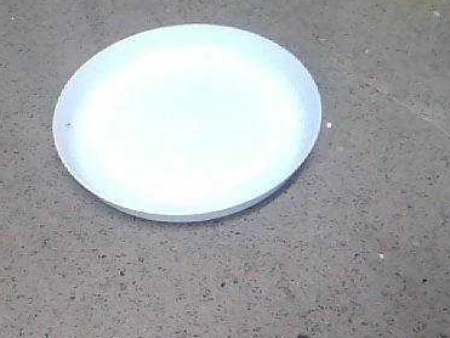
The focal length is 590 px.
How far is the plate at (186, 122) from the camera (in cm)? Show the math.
Real span: about 18.3 cm
Opposite edges: (52, 123), (319, 123)
Span in pixels = 319 - 52 = 267 px
Depth = focal length * real span / span in pixels = 590 * 18.3 / 267 = 40.4 cm
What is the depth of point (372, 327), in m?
0.330
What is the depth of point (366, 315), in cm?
33.4
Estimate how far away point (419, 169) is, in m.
0.389
